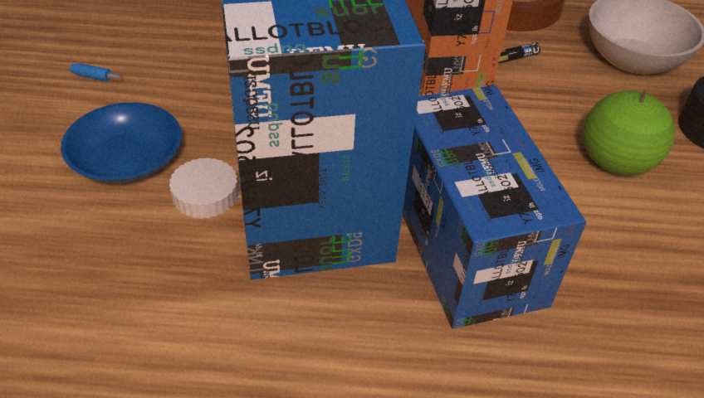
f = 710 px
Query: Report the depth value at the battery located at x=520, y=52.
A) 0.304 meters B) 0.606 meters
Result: B) 0.606 meters
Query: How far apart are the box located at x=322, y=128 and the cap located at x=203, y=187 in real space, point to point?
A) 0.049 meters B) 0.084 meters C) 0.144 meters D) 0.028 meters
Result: C) 0.144 meters
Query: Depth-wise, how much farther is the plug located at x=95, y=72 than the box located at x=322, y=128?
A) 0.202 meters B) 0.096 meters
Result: A) 0.202 meters
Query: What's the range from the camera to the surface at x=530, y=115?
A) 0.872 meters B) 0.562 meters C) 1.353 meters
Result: B) 0.562 meters
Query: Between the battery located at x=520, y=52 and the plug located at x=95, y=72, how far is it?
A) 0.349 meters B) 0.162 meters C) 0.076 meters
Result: A) 0.349 meters
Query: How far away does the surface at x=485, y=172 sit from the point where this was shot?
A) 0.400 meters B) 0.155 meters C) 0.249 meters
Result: A) 0.400 meters
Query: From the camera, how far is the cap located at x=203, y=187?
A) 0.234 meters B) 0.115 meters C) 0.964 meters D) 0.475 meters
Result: D) 0.475 meters
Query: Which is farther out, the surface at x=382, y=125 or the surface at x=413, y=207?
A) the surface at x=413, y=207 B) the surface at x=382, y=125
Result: A) the surface at x=413, y=207
